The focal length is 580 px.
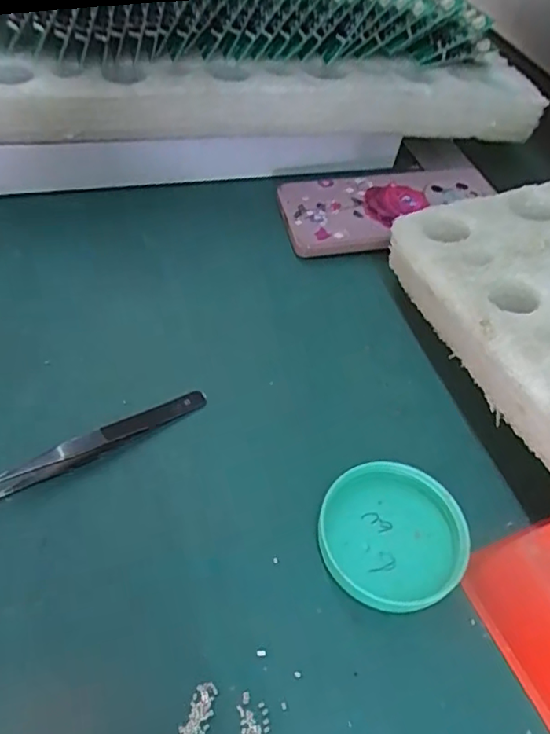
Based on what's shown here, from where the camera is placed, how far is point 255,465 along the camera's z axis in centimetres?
28.7

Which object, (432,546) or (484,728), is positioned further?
(432,546)

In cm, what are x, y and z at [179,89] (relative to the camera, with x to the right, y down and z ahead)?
(-5.9, -17.1, 36.0)

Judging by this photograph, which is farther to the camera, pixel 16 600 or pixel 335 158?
pixel 335 158

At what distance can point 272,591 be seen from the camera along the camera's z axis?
0.25m

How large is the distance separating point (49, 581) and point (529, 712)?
20.2cm

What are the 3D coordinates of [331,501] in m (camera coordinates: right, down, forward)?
(0.026, 0.062, 0.270)

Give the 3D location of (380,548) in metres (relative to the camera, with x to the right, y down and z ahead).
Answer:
(0.048, 0.082, 0.264)

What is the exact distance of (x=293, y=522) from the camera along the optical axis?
0.879 ft

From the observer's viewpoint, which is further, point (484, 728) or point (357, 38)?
point (357, 38)

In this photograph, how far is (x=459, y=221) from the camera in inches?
13.92

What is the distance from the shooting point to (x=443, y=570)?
0.845ft

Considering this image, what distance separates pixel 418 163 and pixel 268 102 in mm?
150

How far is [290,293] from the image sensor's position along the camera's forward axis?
1.177ft

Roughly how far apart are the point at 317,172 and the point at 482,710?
367mm

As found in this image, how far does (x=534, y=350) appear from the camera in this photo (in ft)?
0.89

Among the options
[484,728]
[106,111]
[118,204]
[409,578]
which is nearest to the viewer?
[484,728]

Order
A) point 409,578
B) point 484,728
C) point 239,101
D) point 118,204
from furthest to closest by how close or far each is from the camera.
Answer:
point 118,204
point 239,101
point 409,578
point 484,728

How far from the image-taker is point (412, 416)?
1.038 ft

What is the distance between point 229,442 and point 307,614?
3.56 inches

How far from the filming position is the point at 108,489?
0.28 m

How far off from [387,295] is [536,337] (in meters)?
0.11

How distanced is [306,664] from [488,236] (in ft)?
0.82
